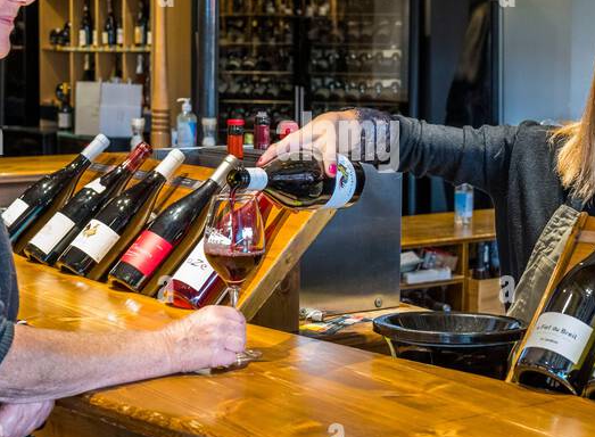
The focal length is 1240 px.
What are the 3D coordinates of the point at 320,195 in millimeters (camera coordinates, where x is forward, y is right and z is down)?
(2255, 42, -43)

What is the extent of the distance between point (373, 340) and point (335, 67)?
16.7 feet

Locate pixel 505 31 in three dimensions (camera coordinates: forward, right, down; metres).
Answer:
(7.95, 1.35, -1.21)

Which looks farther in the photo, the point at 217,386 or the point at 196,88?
the point at 196,88

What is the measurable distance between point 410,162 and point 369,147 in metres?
0.22

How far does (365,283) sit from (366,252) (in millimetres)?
85

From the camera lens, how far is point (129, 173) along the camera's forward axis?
104 inches

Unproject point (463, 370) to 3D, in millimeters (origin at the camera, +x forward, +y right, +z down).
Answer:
(1933, 260, 237)

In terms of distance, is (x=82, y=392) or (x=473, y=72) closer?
(x=82, y=392)

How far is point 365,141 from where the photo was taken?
8.29ft

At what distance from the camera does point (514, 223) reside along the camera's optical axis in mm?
2620

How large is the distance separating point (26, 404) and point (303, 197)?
74cm

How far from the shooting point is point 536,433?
1468mm

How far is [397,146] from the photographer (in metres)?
2.67

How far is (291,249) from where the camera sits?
217cm

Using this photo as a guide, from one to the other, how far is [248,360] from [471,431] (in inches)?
19.9

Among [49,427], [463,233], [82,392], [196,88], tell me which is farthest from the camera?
[196,88]

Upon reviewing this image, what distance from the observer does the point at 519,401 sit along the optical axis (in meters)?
1.62

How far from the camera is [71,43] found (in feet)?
33.0

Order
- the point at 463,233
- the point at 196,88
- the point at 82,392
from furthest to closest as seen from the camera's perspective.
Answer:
the point at 196,88, the point at 463,233, the point at 82,392

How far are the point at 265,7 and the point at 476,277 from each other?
3240mm

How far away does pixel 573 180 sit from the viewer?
251cm
